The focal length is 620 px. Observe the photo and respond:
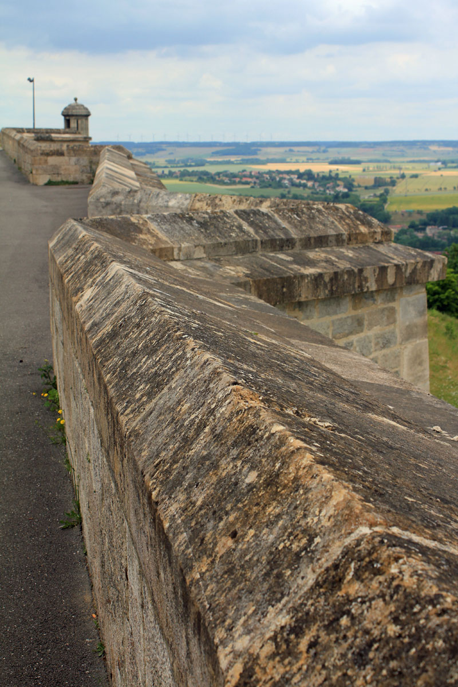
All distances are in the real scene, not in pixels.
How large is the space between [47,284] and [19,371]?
10.8 feet

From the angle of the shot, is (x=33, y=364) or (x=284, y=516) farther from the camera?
(x=33, y=364)

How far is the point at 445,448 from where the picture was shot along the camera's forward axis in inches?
69.4

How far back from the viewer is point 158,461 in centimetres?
131

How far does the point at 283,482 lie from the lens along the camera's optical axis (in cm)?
101

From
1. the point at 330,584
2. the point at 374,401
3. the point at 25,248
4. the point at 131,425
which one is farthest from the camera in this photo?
the point at 25,248

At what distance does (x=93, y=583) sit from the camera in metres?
2.63

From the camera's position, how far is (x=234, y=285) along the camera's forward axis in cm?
429

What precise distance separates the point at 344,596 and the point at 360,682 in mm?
108

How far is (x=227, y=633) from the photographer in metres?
0.88

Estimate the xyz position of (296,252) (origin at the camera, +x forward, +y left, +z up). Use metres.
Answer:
(5.35, -0.59, 0.79)

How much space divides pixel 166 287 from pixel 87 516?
1.12 m

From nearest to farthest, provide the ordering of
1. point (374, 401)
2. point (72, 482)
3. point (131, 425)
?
1. point (131, 425)
2. point (374, 401)
3. point (72, 482)

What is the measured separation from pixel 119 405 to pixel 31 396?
346 centimetres

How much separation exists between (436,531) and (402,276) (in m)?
4.83

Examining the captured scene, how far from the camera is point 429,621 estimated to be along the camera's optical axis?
0.72 m

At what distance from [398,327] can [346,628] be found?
207 inches

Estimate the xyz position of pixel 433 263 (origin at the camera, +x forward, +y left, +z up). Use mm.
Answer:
(5824, -1927, 754)

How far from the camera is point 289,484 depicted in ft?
3.27

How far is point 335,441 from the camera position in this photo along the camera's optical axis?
123cm

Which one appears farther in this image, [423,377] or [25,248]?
[25,248]

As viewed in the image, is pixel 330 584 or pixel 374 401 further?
pixel 374 401

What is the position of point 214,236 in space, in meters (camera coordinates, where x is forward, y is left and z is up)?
(4.95, 0.12, 0.86)
